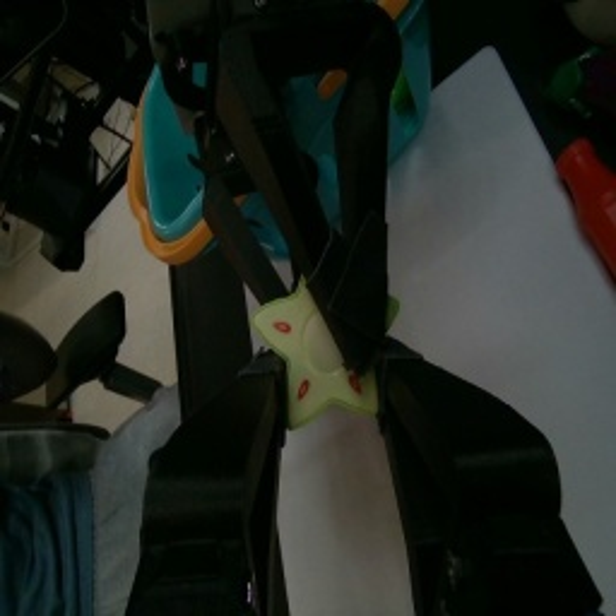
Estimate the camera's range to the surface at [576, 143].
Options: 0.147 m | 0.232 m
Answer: 0.232 m
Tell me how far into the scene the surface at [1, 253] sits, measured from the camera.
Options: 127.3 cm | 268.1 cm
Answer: 268.1 cm
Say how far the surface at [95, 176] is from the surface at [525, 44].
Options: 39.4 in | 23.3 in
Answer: 23.3 in
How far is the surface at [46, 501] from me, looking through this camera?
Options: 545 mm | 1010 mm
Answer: 545 mm
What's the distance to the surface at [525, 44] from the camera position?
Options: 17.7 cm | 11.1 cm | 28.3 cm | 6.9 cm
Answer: 28.3 cm
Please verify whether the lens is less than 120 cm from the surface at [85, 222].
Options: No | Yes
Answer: Yes
